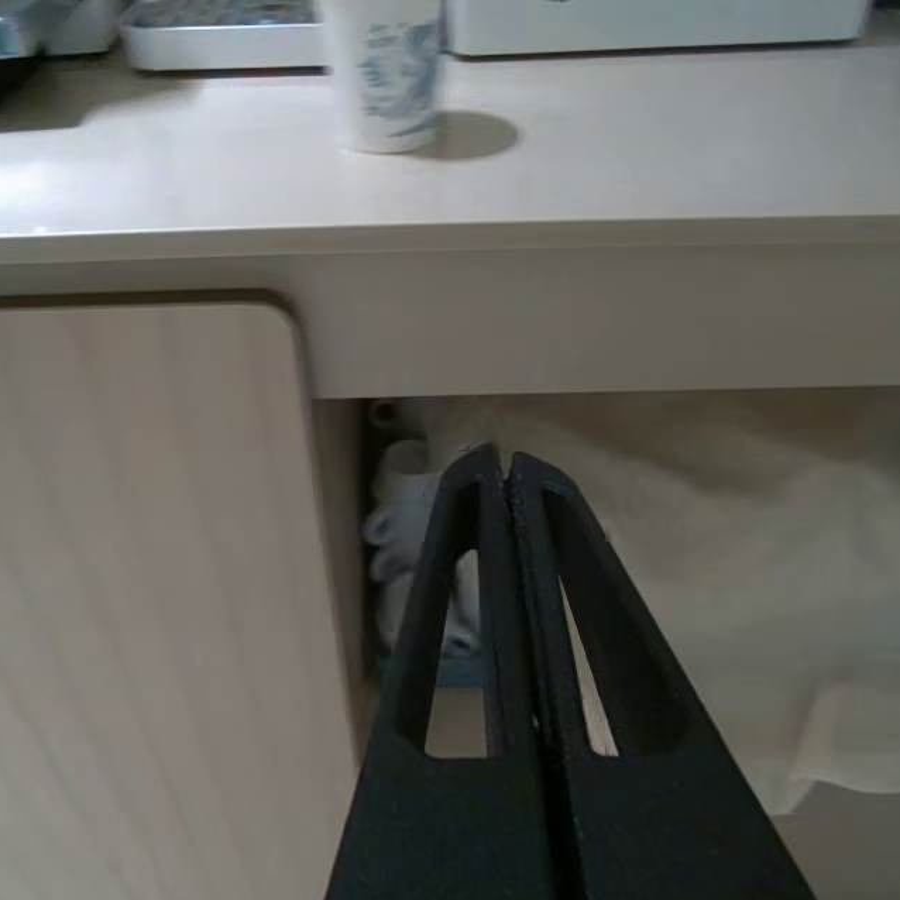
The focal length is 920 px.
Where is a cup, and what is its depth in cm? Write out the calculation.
Position in the image: (377, 58)
Edges: (330, 76), (439, 76)
Span in the image = 439 - 330 = 109 px
Real span: about 5.6 cm
Distance = focal length * real span / span in the image = 920 * 5.6 / 109 = 47.3 cm
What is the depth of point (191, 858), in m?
0.851
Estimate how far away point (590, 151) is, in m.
0.498
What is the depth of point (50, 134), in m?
0.534
